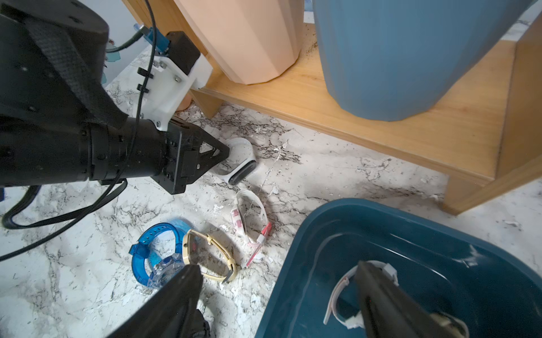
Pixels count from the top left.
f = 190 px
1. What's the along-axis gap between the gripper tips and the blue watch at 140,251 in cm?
Estimated 10.5 cm.
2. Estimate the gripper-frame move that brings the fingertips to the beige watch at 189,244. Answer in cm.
The gripper should go 9.5 cm to the left, 8.0 cm down and 9.1 cm forward.
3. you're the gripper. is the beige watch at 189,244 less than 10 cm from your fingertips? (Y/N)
N
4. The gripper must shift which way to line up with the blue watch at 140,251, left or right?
Left, I think.
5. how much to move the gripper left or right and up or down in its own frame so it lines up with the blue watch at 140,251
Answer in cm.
To center the blue watch at 140,251 on the tool axis, the gripper moves 16.8 cm to the left and 10.7 cm down.
